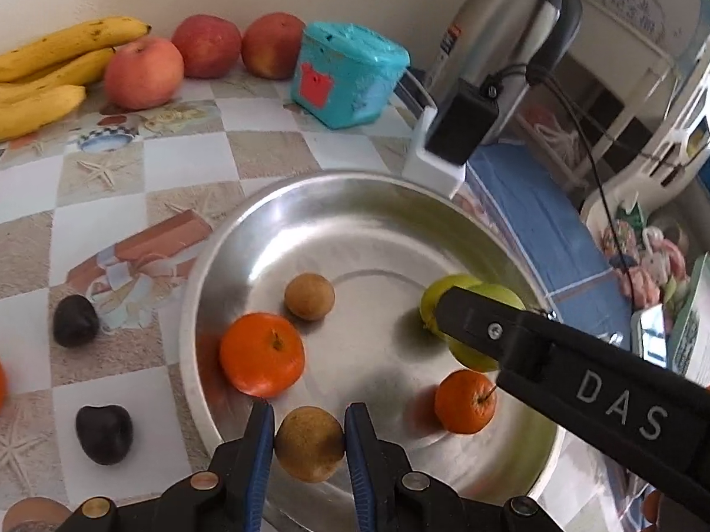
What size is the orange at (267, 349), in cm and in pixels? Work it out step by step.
True size: about 3.8 cm
Edges: (225, 375), (297, 332)
Apparent size = sqrt((297 - 225)^2 + (375 - 332)^2) = 84 px
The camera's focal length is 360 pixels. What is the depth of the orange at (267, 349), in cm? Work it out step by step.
Depth = focal length * true size / apparent size = 360 * 3.8 / 84 = 16.3 cm
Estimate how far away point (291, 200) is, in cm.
20.7
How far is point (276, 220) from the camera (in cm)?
20.6
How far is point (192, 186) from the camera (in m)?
0.228
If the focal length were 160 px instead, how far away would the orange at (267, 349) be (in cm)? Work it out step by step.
Depth = focal length * true size / apparent size = 160 * 3.8 / 84 = 7.2 cm
